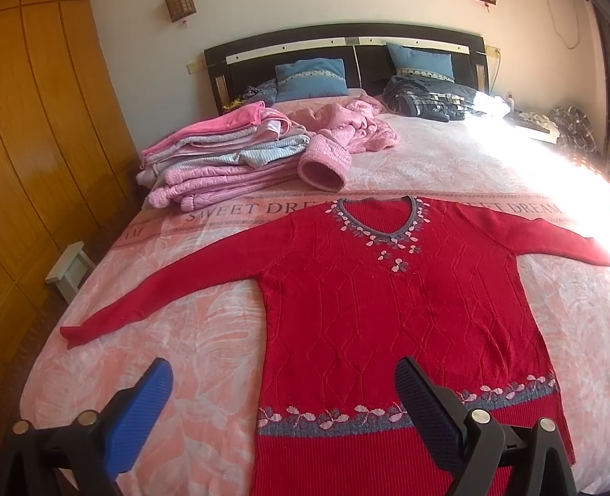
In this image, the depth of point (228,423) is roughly 257 millimeters.
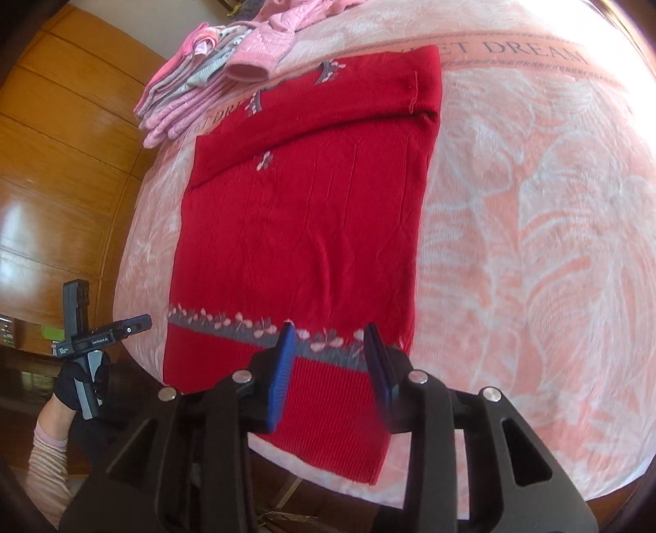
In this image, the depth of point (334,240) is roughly 243 millimeters.
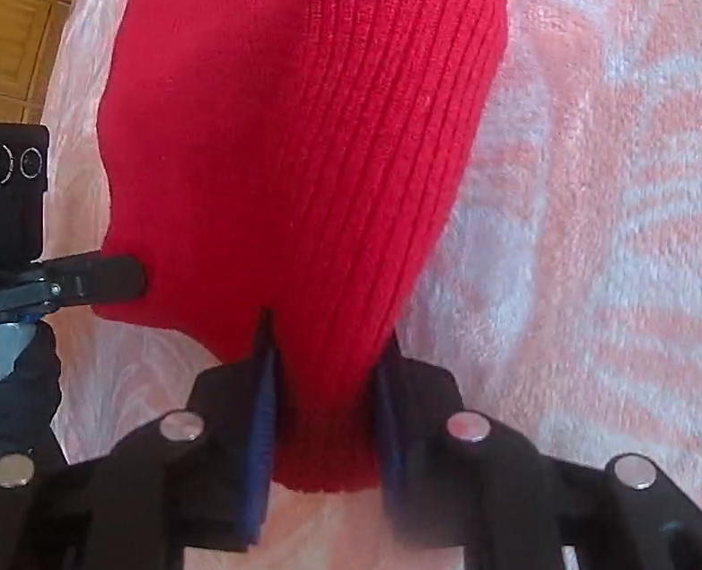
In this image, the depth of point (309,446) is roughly 130 millimeters.
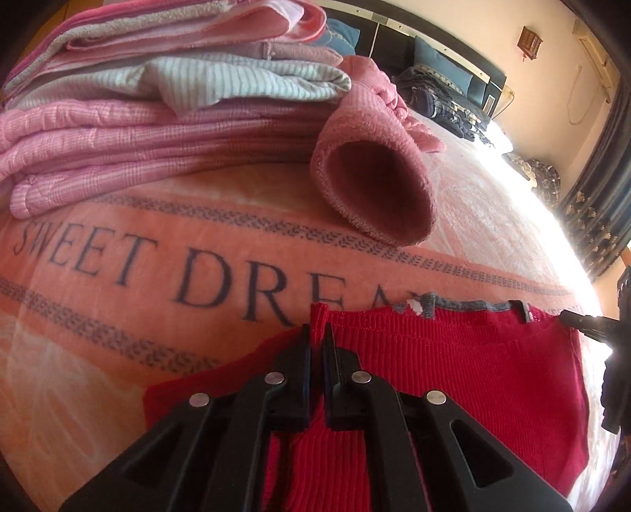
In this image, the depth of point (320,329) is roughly 120 millimeters.
